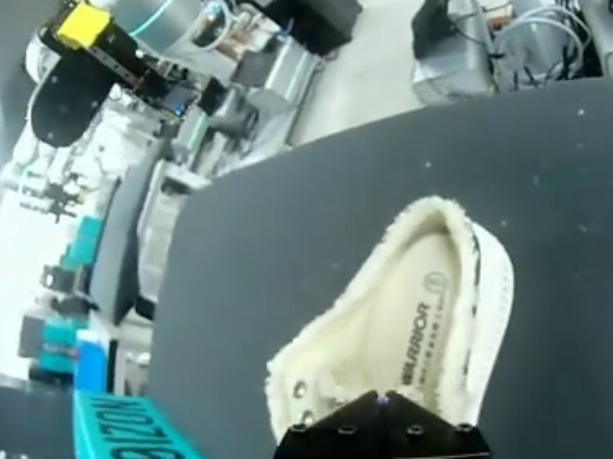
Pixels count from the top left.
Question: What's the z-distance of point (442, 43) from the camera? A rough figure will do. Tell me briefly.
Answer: Estimated at 0.90 m.

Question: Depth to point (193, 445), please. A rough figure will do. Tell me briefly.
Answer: Looks like 0.39 m.

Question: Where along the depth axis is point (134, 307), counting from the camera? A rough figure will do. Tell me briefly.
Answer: 1.14 m, roughly.

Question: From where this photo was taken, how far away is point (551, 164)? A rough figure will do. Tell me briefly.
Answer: The depth is 0.18 m.

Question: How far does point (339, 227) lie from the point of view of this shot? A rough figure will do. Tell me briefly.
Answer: The camera is 0.31 m from point (339, 227).

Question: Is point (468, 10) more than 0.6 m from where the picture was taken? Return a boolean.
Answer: True

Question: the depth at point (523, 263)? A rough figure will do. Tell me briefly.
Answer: Around 0.18 m.

